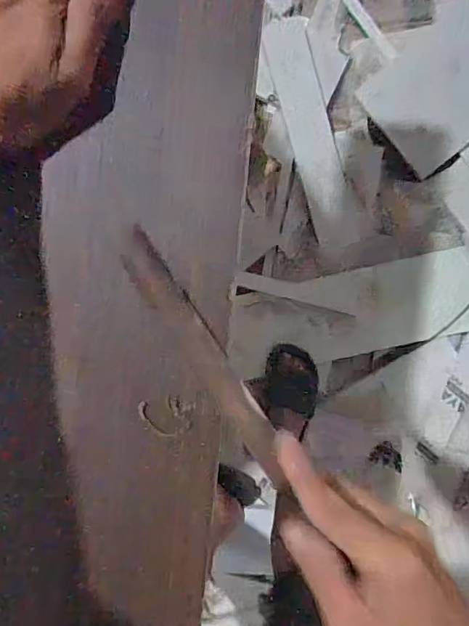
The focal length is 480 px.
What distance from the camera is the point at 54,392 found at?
0.908 ft

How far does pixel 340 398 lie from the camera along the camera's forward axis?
1.08 metres

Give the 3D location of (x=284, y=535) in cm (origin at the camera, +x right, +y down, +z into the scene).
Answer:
(2.9, 12.7, 27.4)

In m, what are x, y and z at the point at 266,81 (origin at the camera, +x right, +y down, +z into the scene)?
(0.063, -0.463, 0.963)

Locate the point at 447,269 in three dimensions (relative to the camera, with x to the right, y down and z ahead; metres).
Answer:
(0.437, -0.089, 0.986)

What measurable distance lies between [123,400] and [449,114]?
97.7 cm

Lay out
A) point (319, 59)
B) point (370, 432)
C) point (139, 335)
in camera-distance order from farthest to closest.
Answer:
point (370, 432), point (319, 59), point (139, 335)

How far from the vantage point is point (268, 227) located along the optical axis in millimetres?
1020

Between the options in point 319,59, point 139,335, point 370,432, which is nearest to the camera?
point 139,335

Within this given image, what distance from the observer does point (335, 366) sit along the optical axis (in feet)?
3.56

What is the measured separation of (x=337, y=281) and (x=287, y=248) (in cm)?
13.1

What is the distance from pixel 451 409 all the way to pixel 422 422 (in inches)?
2.57

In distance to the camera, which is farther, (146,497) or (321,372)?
(321,372)

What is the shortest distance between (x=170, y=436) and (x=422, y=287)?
2.829 feet

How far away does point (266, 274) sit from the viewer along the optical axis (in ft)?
3.42

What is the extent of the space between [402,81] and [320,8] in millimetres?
222

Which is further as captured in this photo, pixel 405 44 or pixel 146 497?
pixel 405 44

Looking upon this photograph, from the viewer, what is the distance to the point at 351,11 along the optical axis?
98.0 centimetres

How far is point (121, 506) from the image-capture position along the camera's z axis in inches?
11.17

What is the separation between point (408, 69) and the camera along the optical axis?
38.42 inches

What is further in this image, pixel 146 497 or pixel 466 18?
pixel 466 18

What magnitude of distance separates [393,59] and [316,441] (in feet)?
2.70

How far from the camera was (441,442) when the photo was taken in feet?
3.29
